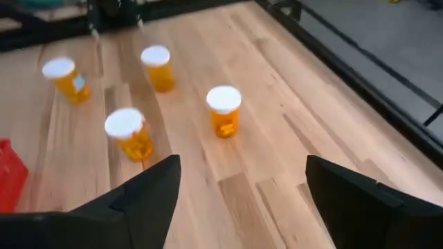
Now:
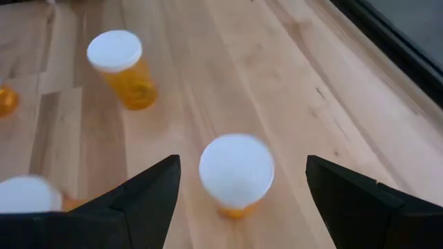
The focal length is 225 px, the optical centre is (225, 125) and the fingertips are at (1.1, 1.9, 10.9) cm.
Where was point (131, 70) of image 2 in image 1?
[164, 67]
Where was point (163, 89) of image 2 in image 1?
[178, 82]
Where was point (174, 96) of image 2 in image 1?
[186, 84]
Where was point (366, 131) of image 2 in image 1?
[299, 93]
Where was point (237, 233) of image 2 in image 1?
[229, 144]
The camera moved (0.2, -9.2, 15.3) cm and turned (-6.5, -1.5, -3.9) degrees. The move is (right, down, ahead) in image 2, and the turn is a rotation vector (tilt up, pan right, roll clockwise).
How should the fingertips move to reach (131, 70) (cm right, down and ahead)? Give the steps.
In image 1: (164, 67)
Lens distortion: small
Without the rotation = (164, 67) rotated by (6.5, 1.5, 3.9) degrees = (173, 35)
Disparity in x = 173 - 131 = 42 px
Pixels from centre = 173 - 225 = -52 px
Depth = (focal length * move right - pixels from centre * move ahead) / disparity = (225 * 0.2 - (-52) * 15.3) / 42 = (45 - (-795.6)) / 42 = 840.6 / 42 = 20.0 cm
Right of the camera = (x - centre x) * depth / focal length = (131 - 225) * 20.0 / 225 = -8.4 cm
Down from the camera = (y - centre y) * depth / focal length = (70 - 125) * 20.0 / 225 = -4.9 cm
From the fingertips = (right, down, depth) - fingertips = (-8.4, -4.9, 20.0) - (1.1, 1.9, 10.9) = (-9.5, -6.8, 9.1) cm
Is that point where the fingertips would close? no
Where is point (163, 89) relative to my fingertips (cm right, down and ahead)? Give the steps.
In image 1: (178, 82)
Lens distortion: small
Without the rotation = (178, 82) rotated by (6.5, 1.5, 3.9) degrees = (187, 52)
Disparity in y = 52 - 89 = -37 px
Pixels from centre = 52 - 125 = -73 px
Depth = (focal length * move down - pixels from centre * move ahead) / disparity = (225 * (-9.2) - (-73) * 15.3) / (-37) = (-2070 - (-1116.9)) / (-37) = -953.1 / (-37) = 25.8 cm
Right of the camera = (x - centre x) * depth / focal length = (163 - 225) * 25.8 / 225 = -7.1 cm
Down from the camera = (y - centre y) * depth / focal length = (89 - 125) * 25.8 / 225 = -4.1 cm
From the fingertips = (right, down, depth) - fingertips = (-7.1, -4.1, 25.8) - (1.1, 1.9, 10.9) = (-8.2, -6.0, 14.9) cm
Is that point where the fingertips would close? no
